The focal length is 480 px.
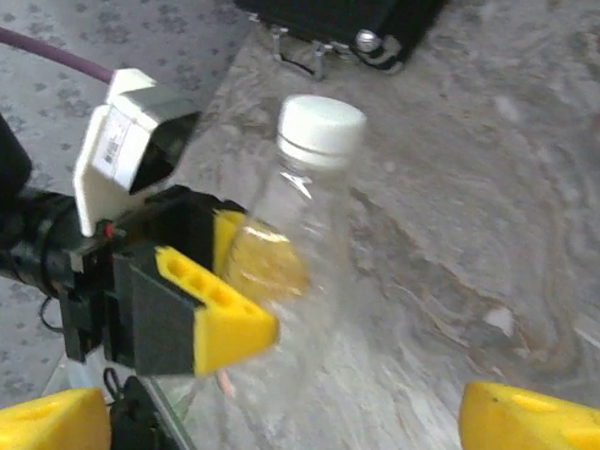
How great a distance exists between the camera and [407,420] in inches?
15.01

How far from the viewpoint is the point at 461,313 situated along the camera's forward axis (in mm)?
381

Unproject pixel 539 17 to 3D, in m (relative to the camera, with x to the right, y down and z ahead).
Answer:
(0.207, -0.179, 0.419)

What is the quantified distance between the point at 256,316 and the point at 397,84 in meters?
0.365

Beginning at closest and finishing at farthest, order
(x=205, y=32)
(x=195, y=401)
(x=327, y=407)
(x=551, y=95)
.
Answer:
1. (x=551, y=95)
2. (x=327, y=407)
3. (x=195, y=401)
4. (x=205, y=32)

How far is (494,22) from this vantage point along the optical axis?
1.465ft

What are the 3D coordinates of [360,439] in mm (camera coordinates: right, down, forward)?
(51, 180, 401)

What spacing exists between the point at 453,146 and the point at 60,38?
50.9 cm

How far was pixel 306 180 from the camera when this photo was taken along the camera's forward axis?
18.6 cm

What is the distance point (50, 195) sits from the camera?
0.264 m

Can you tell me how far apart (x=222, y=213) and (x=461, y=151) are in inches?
9.95

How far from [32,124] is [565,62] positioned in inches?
24.31

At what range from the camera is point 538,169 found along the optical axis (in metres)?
0.379

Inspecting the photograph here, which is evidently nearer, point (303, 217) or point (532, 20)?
point (303, 217)

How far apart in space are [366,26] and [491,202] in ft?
0.681

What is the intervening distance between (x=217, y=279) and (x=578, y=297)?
25.9cm

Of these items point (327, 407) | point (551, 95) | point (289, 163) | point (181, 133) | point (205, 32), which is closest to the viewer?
point (289, 163)

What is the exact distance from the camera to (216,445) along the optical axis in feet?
1.638

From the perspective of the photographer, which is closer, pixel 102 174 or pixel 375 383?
pixel 102 174

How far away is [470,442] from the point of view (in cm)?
9.1

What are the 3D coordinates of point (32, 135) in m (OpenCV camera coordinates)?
(-0.362, -0.122, 0.629)

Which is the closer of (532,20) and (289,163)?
(289,163)

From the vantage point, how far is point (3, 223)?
0.794ft
